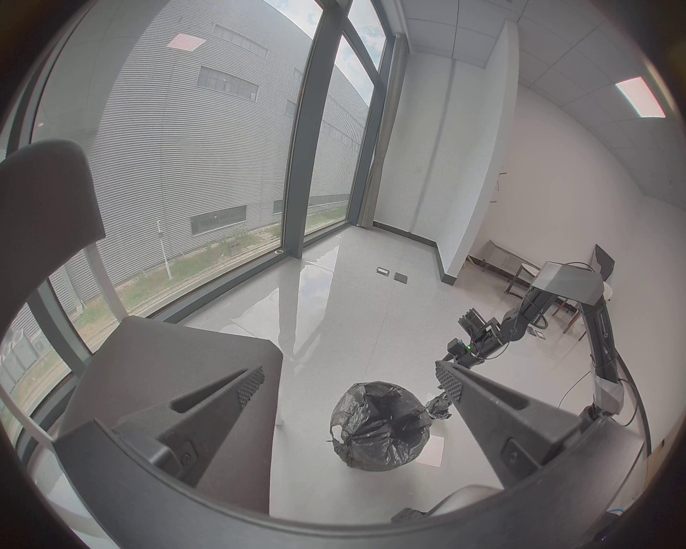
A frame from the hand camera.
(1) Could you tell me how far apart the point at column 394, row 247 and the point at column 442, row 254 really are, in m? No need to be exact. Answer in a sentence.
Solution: I get 0.60 m.
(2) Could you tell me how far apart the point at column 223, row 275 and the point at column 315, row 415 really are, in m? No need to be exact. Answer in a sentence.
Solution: I get 0.92 m.
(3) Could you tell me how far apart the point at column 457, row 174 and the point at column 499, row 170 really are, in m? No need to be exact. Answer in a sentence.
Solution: I get 1.18 m.
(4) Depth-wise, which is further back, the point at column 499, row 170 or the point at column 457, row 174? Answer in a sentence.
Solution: My answer is the point at column 457, row 174.
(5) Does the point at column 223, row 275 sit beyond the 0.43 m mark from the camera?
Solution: yes
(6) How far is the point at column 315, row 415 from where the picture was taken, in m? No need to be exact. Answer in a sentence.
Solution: That's 0.57 m.
